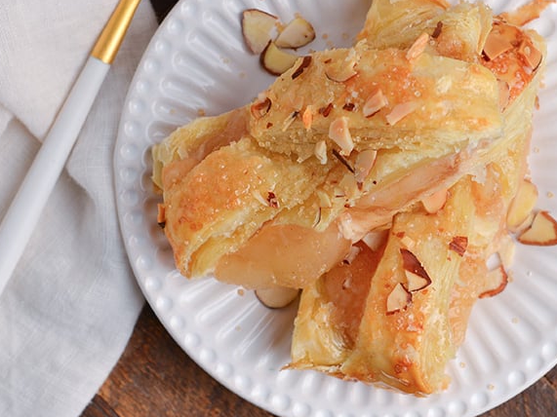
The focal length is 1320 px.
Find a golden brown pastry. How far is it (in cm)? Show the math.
Position in the image: (367, 183)
Edges: (258, 288), (538, 1)
Size in pixels = sqrt((538 - 258)^2 + (288 - 1)^2) = 401 px
Actual size ≈ 10.8 cm
Depth = focal length * actual size / size in pixels = 1320 * 10.8 / 401 = 35.6 cm
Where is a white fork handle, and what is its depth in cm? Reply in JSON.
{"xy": [7, 248], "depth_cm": 38.6}
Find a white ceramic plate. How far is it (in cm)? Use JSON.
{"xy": [337, 15], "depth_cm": 39.5}
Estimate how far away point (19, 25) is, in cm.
38.5
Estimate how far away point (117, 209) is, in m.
0.39
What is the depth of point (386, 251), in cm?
36.3
